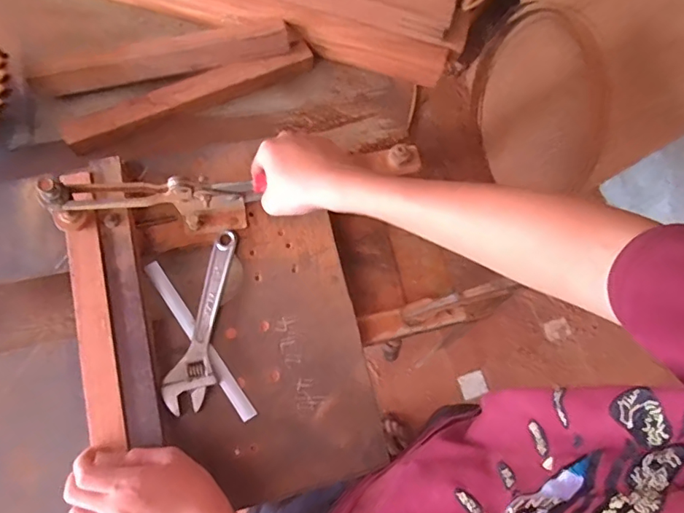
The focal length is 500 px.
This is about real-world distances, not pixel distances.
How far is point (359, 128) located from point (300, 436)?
40.5cm

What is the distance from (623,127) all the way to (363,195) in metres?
0.91

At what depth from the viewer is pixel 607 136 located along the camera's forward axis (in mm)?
1133

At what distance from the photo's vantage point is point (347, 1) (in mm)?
644

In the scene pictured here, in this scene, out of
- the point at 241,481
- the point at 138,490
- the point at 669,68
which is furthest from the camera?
the point at 669,68

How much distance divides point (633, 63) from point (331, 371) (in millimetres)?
1014

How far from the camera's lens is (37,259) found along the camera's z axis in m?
0.54

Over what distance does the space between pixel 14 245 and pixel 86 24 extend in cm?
35.5

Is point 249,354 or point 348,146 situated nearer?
point 249,354

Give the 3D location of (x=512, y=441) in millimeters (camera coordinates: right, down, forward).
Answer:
(126, 137, 374)

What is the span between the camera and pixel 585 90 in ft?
3.77

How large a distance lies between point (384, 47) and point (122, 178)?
0.38m

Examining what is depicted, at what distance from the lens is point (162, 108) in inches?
25.32

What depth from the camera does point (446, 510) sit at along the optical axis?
361 millimetres

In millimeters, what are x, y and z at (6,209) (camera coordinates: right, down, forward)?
(-369, -52, 556)

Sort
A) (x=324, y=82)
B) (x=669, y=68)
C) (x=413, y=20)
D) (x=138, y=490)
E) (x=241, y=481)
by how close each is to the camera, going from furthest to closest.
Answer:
(x=669, y=68), (x=324, y=82), (x=413, y=20), (x=241, y=481), (x=138, y=490)

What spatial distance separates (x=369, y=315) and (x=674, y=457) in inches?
14.62

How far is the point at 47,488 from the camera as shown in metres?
0.51

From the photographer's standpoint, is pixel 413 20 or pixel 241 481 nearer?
pixel 241 481

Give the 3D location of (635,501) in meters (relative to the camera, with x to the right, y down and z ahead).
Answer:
(0.136, 0.114, 0.234)

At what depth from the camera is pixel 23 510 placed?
495 mm

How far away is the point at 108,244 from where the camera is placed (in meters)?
0.54

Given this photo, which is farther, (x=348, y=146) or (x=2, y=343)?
(x=348, y=146)
